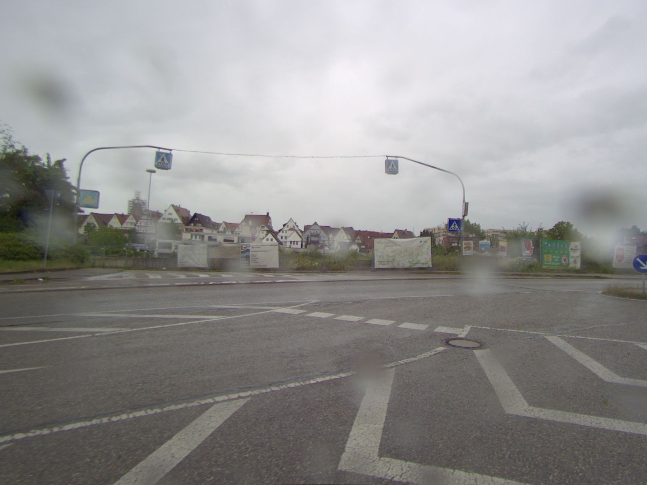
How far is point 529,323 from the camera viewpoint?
7607 millimetres

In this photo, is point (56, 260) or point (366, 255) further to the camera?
point (366, 255)

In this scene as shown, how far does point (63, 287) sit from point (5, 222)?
12.8 metres

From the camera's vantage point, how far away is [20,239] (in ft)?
53.6

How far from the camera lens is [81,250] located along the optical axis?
64.4 ft

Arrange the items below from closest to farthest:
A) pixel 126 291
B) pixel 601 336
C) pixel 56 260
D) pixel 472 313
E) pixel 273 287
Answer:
1. pixel 601 336
2. pixel 472 313
3. pixel 126 291
4. pixel 273 287
5. pixel 56 260

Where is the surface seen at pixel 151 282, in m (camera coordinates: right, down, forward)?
(-5.34, 1.19, 12.40)

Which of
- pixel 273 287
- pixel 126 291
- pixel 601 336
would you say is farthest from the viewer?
pixel 273 287

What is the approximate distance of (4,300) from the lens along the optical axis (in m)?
8.86

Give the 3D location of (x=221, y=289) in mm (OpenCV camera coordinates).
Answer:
(-2884, 1275, 11277)

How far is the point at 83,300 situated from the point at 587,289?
14696mm

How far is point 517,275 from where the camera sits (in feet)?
61.0

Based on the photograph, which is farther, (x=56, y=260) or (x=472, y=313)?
(x=56, y=260)

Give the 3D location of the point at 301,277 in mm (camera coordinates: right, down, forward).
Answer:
(-804, 1246, 14881)

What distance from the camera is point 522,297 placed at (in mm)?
11115

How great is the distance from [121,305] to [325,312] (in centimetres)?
440

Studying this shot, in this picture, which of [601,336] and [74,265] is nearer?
[601,336]

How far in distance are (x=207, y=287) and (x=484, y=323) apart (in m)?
7.54

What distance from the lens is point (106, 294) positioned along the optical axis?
1010cm

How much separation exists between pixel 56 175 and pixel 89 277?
41.5ft

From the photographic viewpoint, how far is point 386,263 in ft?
80.2

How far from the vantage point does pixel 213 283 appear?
12.8 meters

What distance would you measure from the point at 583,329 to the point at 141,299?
921cm
